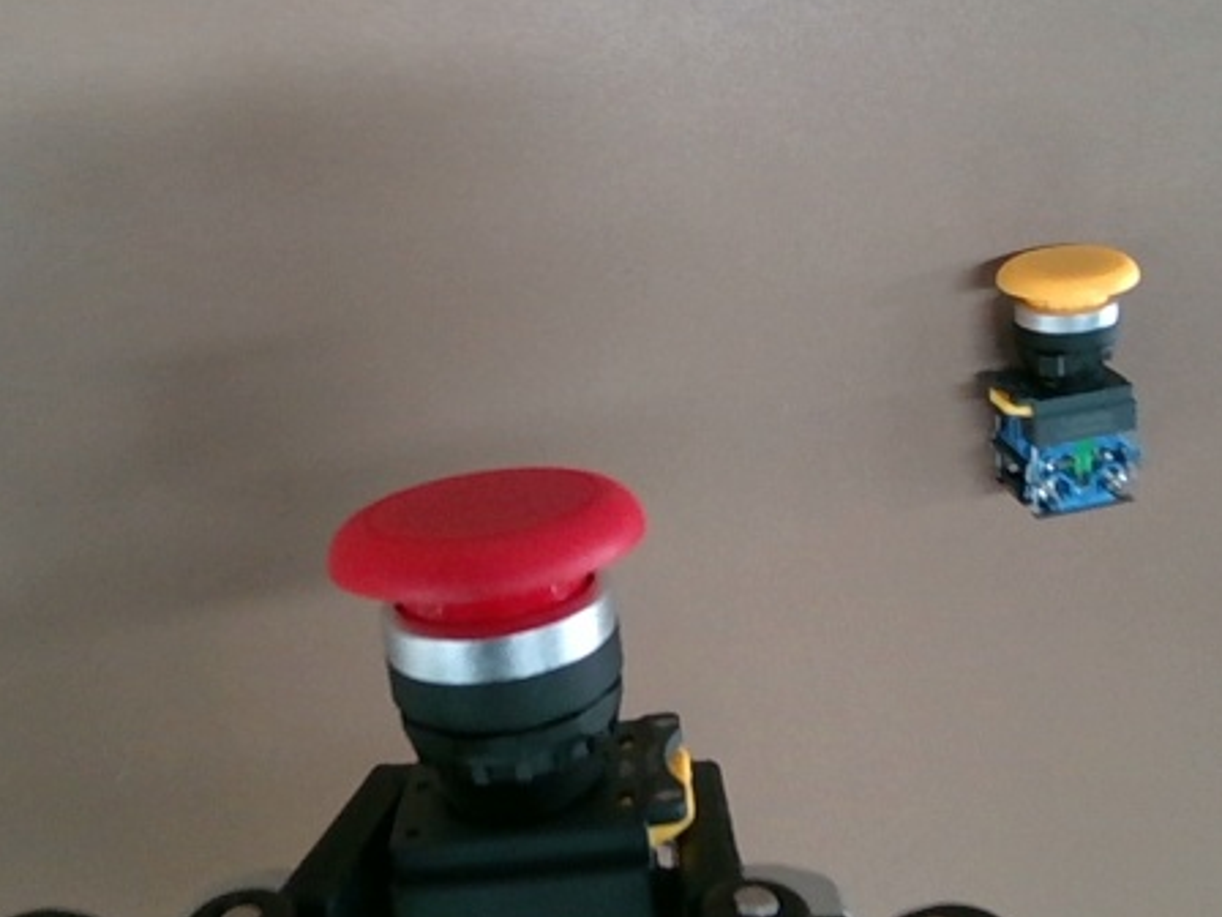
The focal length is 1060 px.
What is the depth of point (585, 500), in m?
0.13
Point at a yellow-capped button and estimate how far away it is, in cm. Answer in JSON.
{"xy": [1067, 277], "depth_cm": 30.1}
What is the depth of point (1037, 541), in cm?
35.5
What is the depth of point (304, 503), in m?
0.33
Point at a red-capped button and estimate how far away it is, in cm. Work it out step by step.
Position in the image: (484, 549)
Endpoints: (332, 572), (643, 533)
Size in the image = √((643 − 332)² + (572 − 533)²) = 313 px
Physical size ≈ 3.7 cm
Distance = focal length × physical size ÷ size in the image = 1060 × 3.7 ÷ 313 = 12.5 cm
